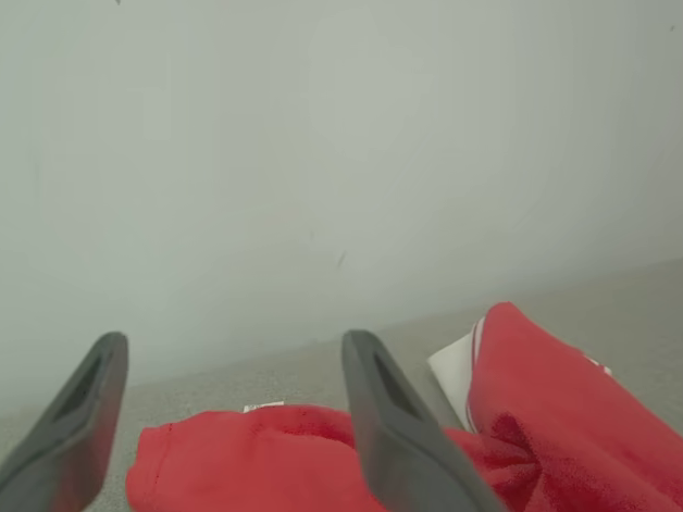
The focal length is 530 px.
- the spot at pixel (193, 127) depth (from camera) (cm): 44.6
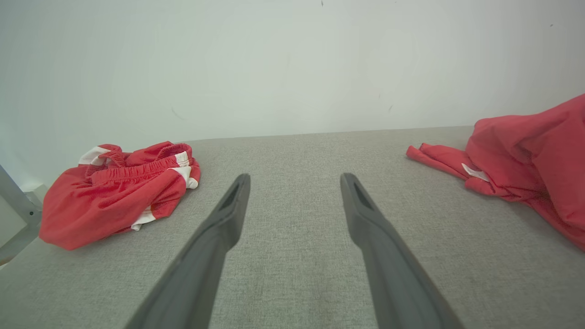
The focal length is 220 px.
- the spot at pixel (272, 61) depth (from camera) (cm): 54.4
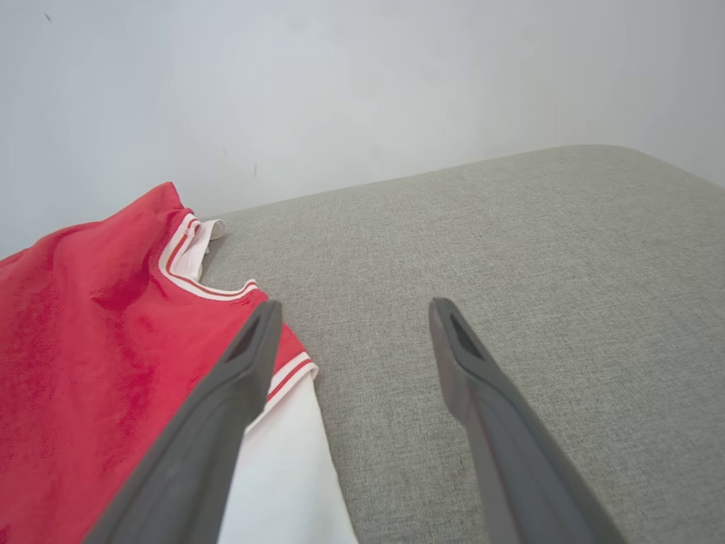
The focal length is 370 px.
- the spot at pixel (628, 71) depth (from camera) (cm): 53.2
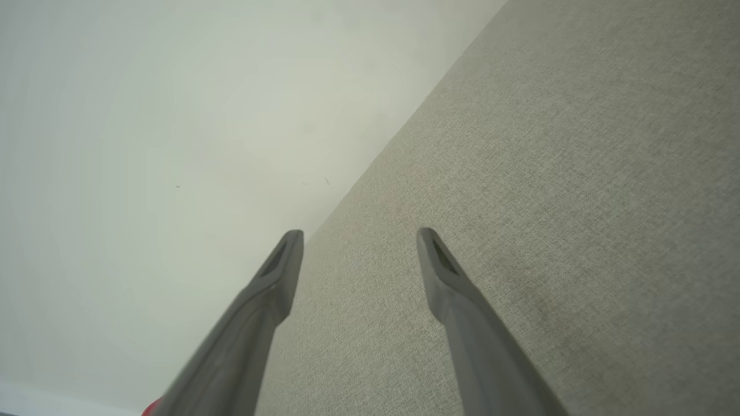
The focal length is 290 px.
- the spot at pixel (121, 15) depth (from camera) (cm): 42.6
